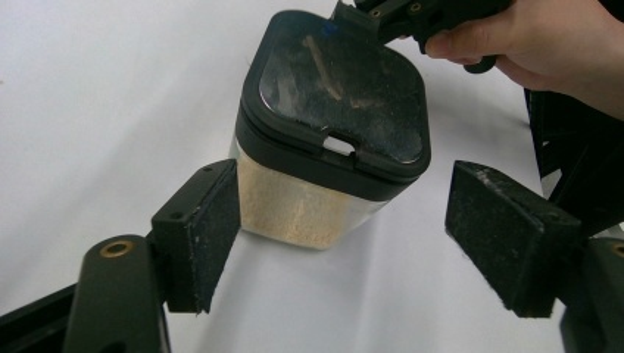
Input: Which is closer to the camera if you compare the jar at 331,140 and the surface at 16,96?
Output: Looks like the jar at 331,140.
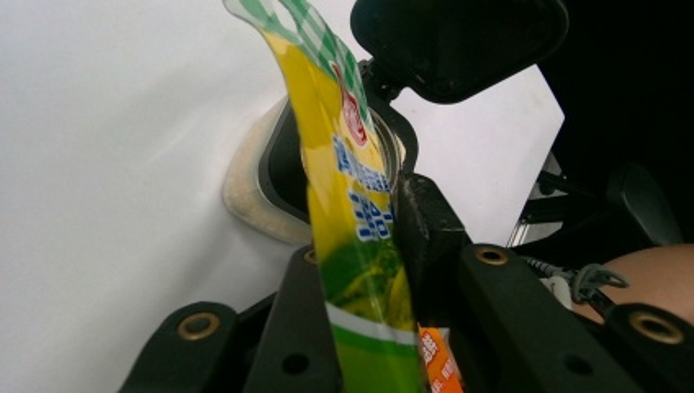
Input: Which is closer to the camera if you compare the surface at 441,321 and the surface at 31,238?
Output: Looks like the surface at 441,321.
